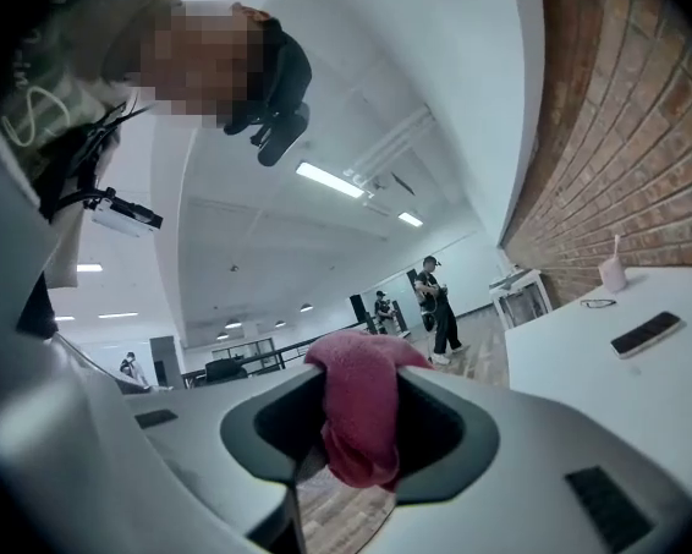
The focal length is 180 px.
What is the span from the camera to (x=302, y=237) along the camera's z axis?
3.830m

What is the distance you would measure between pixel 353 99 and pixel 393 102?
1.525 ft

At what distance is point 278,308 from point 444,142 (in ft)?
16.578

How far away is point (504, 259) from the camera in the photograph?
3.185 metres

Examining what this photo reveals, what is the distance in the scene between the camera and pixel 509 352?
0.418 m

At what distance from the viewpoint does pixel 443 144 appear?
2192 mm

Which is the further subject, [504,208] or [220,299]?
[220,299]

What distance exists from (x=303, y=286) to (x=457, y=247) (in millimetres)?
4230

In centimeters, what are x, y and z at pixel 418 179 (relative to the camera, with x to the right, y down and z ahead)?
(133.0, -182.7, 301.2)

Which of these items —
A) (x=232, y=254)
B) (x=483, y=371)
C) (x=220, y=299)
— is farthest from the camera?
(x=220, y=299)

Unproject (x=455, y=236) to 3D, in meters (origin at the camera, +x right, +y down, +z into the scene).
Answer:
(2.787, -1.032, 4.173)

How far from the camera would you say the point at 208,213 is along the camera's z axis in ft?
7.756

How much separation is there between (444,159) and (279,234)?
330.2 cm

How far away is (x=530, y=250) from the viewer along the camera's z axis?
1517 millimetres

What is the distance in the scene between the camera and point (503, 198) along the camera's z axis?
1201 mm

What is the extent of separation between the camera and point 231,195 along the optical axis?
225.2 centimetres

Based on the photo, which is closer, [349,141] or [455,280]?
[349,141]

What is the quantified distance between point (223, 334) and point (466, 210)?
7.098 meters

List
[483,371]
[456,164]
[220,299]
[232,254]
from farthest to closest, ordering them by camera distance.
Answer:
[220,299] > [232,254] > [456,164] > [483,371]

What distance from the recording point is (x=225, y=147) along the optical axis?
1.604m

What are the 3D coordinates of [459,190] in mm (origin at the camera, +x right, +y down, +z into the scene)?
(2589, -2016, 3551)

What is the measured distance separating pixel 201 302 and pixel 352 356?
531.5 cm
